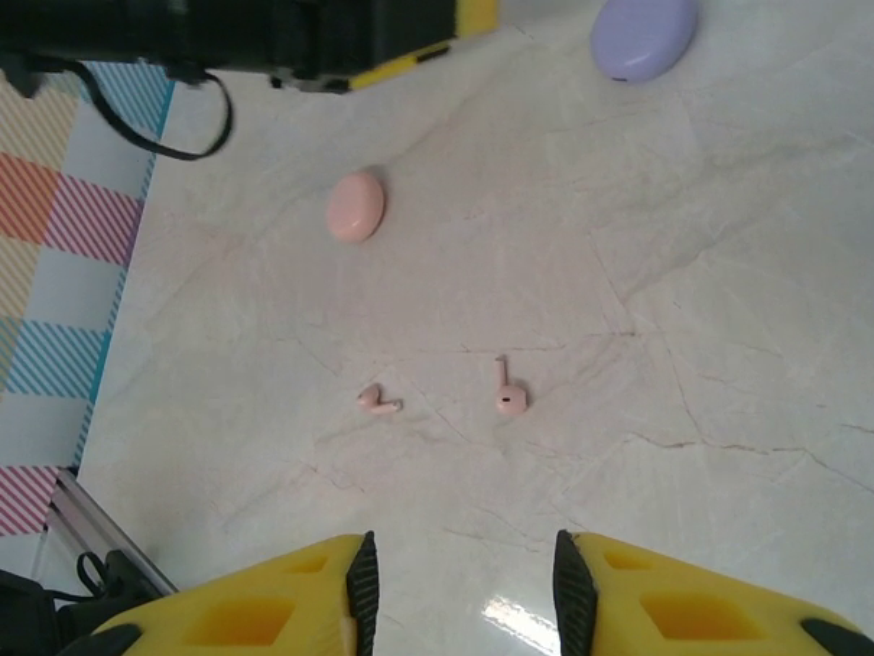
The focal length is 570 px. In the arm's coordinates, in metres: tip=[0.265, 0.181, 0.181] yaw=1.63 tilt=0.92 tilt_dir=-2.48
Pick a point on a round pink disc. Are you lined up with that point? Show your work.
Round pink disc: pixel (357, 198)
Going straight down, the gripper lands at: (723, 520)
Offset right in the image ≈ -0.199 m
Offset up in the image ≈ 0.205 m
Image right, in the arm's axes = (cos(yaw), sin(yaw)) = (cos(1.63), sin(1.63)) = (-0.059, 0.998)
Image up, in the arm's axes = (-sin(yaw), cos(yaw)) = (-0.998, -0.059)
Move = offset right × image right + offset up × image up = -0.199 × (-0.059, 0.998) + 0.205 × (-0.998, -0.059) = (-0.193, -0.211) m
New position = tip + move = (0.265, 0.181) + (-0.193, -0.211) = (0.072, -0.030) m
Length of the move = √((-0.193)² + (-0.211)²) = 0.286 m
Lined up (within 0.02 m)? 0.286 ≥ 0.02, so no
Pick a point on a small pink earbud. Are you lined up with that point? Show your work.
Small pink earbud: pixel (512, 398)
Going straight down, the gripper lands at: (723, 520)
Offset right in the image ≈ -0.091 m
Offset up in the image ≈ 0.058 m
Image right, in the arm's axes = (cos(yaw), sin(yaw)) = (cos(1.63), sin(1.63)) = (-0.059, 0.998)
Image up, in the arm's axes = (-sin(yaw), cos(yaw)) = (-0.998, -0.059)
Move = offset right × image right + offset up × image up = -0.091 × (-0.059, 0.998) + 0.058 × (-0.998, -0.059) = (-0.053, -0.094) m
New position = tip + move = (0.265, 0.181) + (-0.053, -0.094) = (0.212, 0.087) m
Length of the move = √((-0.053)² + (-0.094)²) = 0.108 m
Lined up (within 0.02 m)? 0.108 ≥ 0.02, so no
